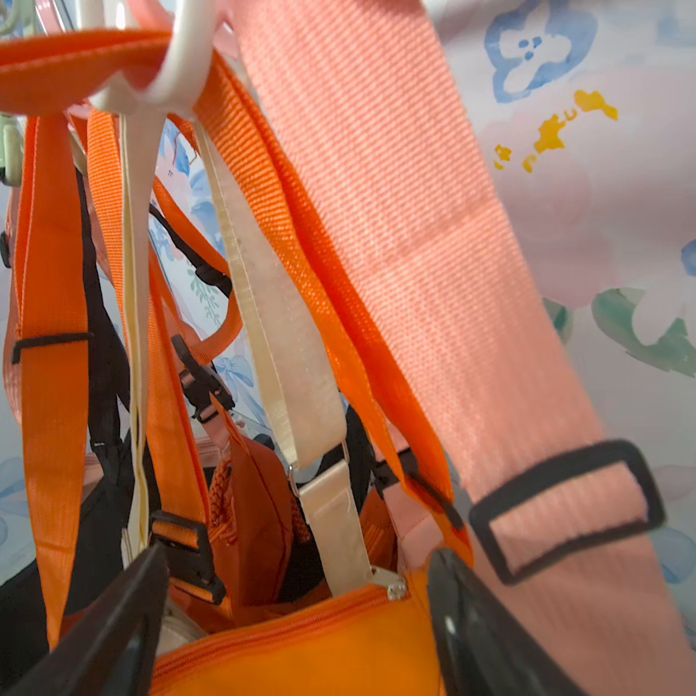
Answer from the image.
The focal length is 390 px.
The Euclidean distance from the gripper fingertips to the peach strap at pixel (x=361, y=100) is 103 mm.
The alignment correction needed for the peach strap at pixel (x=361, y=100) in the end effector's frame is 12 mm right and 95 mm up.
